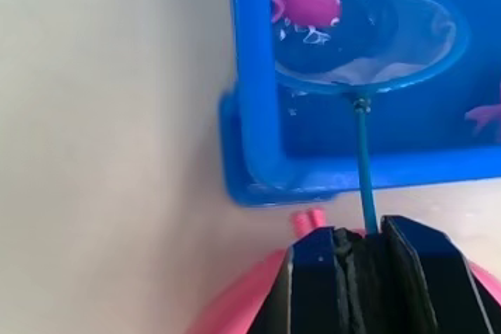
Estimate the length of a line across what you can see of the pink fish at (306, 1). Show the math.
Real span ≈ 2.3 cm
Edges: (282, 1), (340, 1)
Span in pixels = 340 − 282 = 58 px
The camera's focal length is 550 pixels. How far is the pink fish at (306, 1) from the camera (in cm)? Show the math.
Depth = focal length × real span ÷ span in pixels = 550 × 2.3 ÷ 58 = 21.8 cm
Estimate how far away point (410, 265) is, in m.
0.07
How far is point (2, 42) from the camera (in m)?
0.20
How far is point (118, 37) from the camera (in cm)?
21.6
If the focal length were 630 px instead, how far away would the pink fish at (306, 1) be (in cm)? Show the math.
Depth = focal length × real span ÷ span in pixels = 630 × 2.3 ÷ 58 = 25.0 cm
